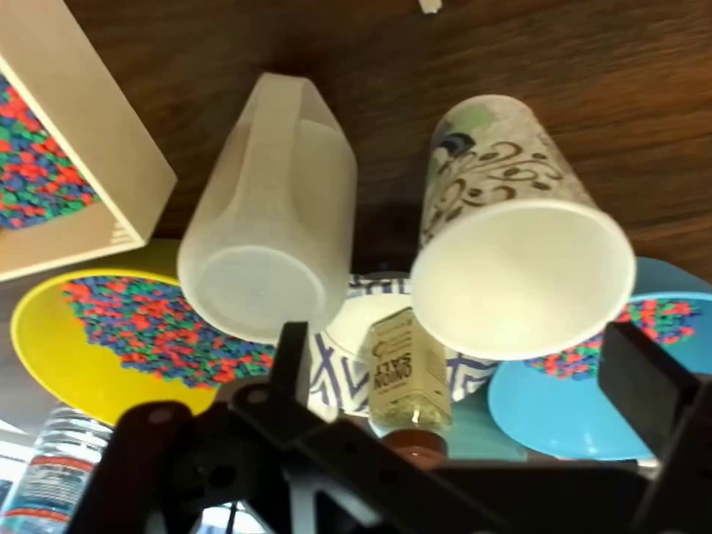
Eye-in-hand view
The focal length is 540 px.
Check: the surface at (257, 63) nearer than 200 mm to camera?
No
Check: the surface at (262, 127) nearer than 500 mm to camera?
Yes
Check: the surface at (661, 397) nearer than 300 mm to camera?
Yes
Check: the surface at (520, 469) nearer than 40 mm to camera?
No
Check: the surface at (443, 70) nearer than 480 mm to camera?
Yes
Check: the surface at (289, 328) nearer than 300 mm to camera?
Yes
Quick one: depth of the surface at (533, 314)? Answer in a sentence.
It's about 223 mm away.
